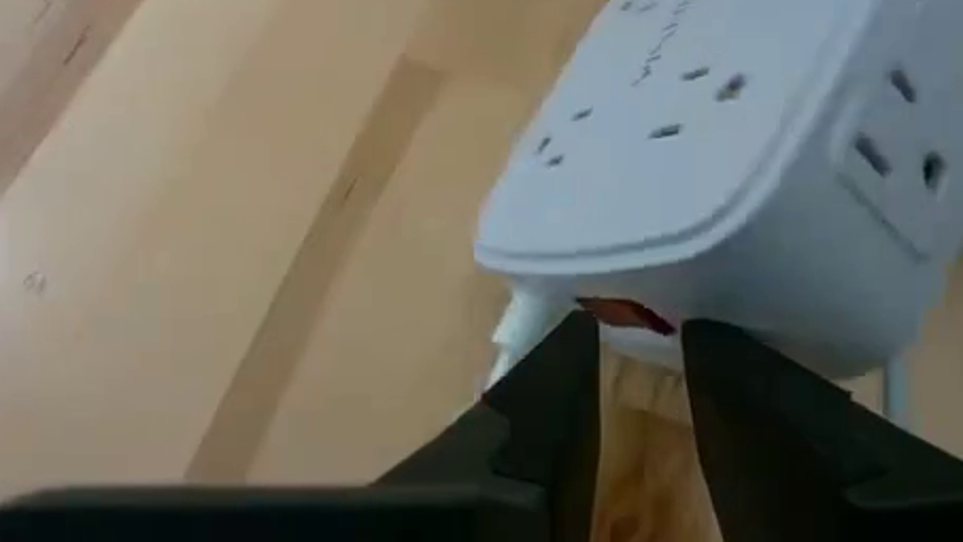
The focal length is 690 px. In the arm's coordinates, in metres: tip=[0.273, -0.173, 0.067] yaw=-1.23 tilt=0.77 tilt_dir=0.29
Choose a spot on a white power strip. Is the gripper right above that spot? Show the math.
White power strip: pixel (742, 183)
Spot straight below the gripper: (645, 341)
Offset right in the image ~ 0.009 m
Offset up in the image ~ 0.015 m
Image right, in the arm's axes = (cos(yaw), sin(yaw)) = (cos(-1.23), sin(-1.23)) = (0.334, -0.942)
Image up, in the arm's axes = (-sin(yaw), cos(yaw)) = (0.942, 0.334)
Move = offset right * image right + offset up * image up = 0.009 * (0.334, -0.942) + 0.015 * (0.942, 0.334) = (0.017, -0.003) m
Target = tip + move = (0.273, -0.173) + (0.017, -0.003) = (0.290, -0.176) m
Distance to move = sqrt(0.017**2 + (-0.003)**2) = 0.017 m
Lined up (within 0.02 m)? 0.017 < 0.02, so yes
